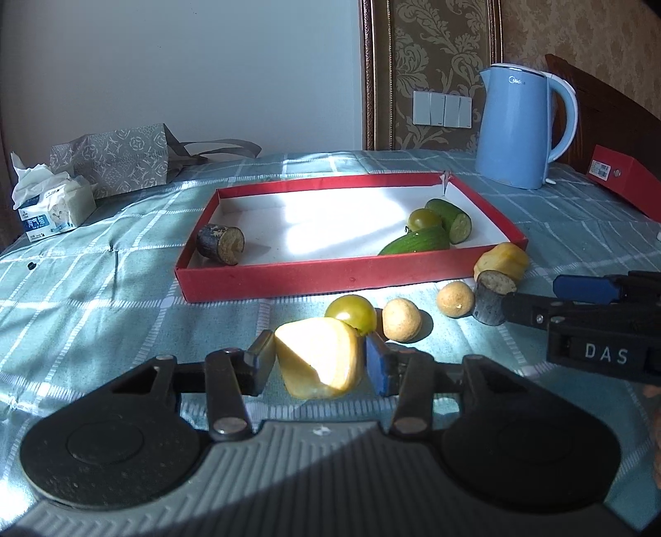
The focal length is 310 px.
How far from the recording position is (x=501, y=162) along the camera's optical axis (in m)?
0.48

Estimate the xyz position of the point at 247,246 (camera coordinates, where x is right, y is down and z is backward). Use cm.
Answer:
(-7.5, -1.6, -31.0)

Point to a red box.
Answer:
(624, 180)

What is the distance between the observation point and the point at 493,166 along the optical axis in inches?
19.43

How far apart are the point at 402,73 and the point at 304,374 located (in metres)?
0.75

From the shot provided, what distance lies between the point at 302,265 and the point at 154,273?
0.17m

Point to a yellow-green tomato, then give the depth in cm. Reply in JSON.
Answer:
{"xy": [351, 312], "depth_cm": 19.0}

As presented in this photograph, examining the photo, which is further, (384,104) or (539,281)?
(384,104)

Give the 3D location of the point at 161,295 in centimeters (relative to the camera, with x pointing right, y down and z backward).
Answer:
(-14.3, 3.0, -25.0)

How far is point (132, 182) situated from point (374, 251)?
464mm

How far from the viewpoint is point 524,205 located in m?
0.41

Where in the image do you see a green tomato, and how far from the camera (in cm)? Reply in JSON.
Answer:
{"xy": [424, 219], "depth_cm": 28.9}

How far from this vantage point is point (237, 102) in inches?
27.64

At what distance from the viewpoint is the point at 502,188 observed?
47.0 cm

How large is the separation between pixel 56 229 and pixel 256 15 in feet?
2.19

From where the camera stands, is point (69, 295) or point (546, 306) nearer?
point (546, 306)

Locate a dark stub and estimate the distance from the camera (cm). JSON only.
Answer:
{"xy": [221, 244], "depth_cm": 26.3}

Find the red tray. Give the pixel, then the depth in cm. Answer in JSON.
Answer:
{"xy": [314, 281], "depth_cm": 23.6}

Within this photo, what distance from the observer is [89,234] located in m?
0.37

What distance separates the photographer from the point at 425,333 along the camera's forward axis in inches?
8.14

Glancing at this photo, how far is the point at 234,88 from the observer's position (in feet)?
2.23

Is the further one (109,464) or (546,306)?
(546,306)

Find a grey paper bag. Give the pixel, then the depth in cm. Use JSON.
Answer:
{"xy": [112, 159], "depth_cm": 46.9}
